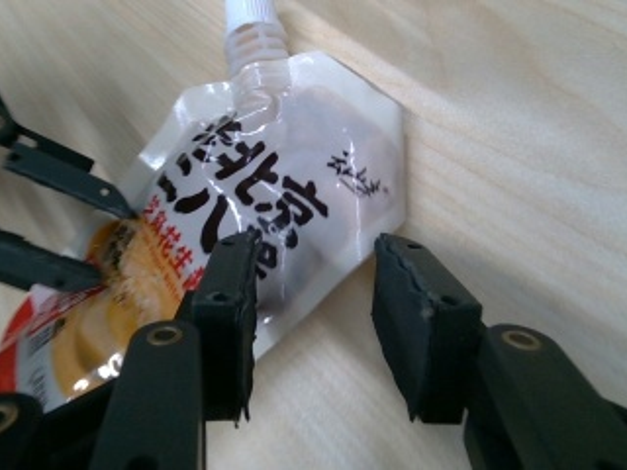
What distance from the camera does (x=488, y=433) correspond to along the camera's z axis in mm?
67

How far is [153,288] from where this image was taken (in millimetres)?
120

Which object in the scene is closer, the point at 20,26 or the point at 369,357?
the point at 369,357

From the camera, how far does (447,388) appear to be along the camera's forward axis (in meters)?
0.074

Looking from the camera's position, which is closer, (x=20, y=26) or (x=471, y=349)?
(x=471, y=349)

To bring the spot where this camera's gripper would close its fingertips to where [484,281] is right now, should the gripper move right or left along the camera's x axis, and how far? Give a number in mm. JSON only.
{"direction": "right", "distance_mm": 44}

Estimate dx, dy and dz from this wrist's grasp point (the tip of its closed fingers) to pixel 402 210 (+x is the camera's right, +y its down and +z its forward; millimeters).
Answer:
(26, -13, 6)

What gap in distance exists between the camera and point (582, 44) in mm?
115

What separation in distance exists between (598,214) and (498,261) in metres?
0.024

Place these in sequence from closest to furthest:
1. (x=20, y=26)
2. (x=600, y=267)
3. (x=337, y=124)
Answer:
(x=600, y=267) → (x=337, y=124) → (x=20, y=26)

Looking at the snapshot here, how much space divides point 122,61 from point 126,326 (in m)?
0.120

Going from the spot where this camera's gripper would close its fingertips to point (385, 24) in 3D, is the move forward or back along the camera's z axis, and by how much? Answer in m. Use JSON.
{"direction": "forward", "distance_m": 0.023}

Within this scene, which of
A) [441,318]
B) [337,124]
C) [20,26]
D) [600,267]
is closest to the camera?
[441,318]

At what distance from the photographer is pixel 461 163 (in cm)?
11.8

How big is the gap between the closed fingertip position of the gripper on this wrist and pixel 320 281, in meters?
0.007

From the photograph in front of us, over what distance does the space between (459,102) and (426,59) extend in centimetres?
1.8

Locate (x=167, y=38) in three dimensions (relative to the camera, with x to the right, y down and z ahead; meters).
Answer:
(-0.060, -0.081, 0.169)

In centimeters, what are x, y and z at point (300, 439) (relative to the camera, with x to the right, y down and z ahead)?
(-0.4, 5.6, 11.6)

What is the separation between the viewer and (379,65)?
0.133 metres

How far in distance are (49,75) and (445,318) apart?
0.213 meters

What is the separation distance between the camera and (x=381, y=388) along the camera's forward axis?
11.2 cm

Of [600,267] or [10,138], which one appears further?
[10,138]

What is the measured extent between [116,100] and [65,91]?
0.119 feet

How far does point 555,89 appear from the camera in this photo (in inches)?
4.51

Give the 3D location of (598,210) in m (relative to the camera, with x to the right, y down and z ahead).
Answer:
(0.066, -0.006, 0.106)

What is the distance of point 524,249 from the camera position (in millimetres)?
109
